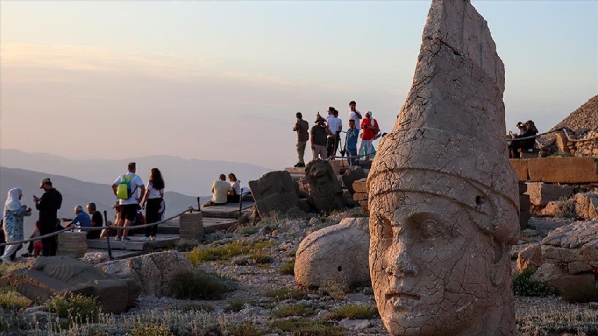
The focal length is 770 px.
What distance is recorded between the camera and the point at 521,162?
20547 millimetres

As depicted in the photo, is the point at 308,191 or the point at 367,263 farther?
the point at 308,191

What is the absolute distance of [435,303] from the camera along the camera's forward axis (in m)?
5.89

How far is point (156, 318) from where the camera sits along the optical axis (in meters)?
9.74

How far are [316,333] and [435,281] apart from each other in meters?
3.20

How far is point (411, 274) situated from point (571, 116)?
37415mm

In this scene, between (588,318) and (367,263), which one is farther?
(367,263)

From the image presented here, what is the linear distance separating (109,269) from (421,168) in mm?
8239

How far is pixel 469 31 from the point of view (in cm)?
638

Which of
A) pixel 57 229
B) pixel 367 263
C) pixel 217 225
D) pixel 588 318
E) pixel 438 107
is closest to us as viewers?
pixel 438 107

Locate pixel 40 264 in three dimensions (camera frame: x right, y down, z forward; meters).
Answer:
(-4.08, 1.53, 12.18)

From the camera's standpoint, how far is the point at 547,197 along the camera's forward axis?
750 inches

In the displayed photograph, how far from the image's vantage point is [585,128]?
109ft

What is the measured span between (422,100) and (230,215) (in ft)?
56.6

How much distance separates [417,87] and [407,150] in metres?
0.60

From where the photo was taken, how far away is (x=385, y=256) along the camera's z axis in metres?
6.14

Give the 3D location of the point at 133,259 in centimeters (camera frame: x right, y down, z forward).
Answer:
(-279, 154, 1297)

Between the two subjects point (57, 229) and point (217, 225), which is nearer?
point (57, 229)

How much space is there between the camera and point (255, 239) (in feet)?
60.5

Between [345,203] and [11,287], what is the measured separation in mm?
10582

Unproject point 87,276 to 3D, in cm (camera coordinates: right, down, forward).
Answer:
(-326, 168, 1185)

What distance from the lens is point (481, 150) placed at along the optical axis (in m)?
6.03

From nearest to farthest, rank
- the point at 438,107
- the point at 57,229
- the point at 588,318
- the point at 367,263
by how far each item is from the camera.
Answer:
the point at 438,107 → the point at 588,318 → the point at 367,263 → the point at 57,229
